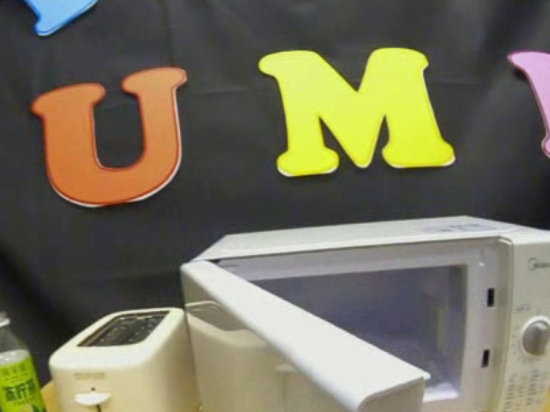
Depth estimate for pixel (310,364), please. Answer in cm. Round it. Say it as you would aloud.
Fourteen centimetres
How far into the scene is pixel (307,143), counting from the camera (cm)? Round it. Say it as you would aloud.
Eighty-one centimetres
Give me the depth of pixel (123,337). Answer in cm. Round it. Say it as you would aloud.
Forty-three centimetres
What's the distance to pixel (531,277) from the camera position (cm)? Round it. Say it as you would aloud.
Thirty-nine centimetres
